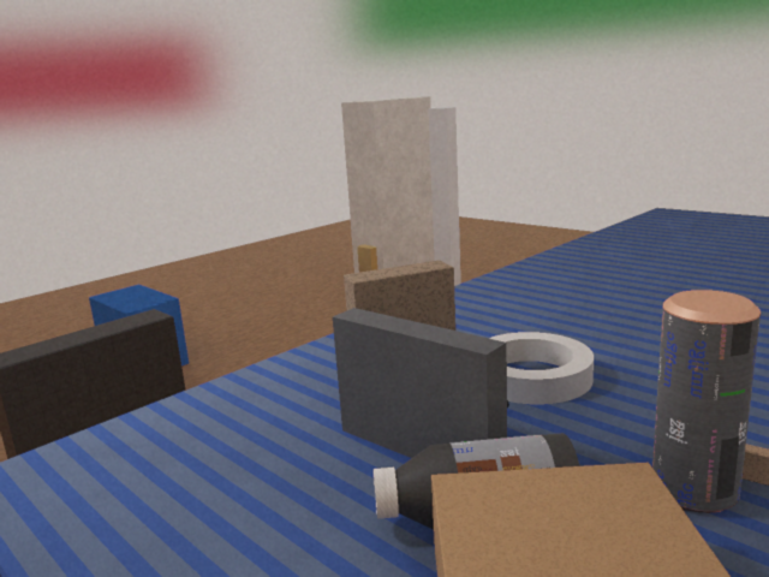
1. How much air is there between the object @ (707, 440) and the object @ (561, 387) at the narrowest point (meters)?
approximately 0.120 m
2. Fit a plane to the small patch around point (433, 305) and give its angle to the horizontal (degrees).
approximately 90°
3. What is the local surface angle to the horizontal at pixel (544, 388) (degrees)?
approximately 90°
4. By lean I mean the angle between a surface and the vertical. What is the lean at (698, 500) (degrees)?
approximately 0°
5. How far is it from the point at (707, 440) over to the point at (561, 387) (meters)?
approximately 0.173 m
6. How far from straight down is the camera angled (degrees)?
approximately 73°
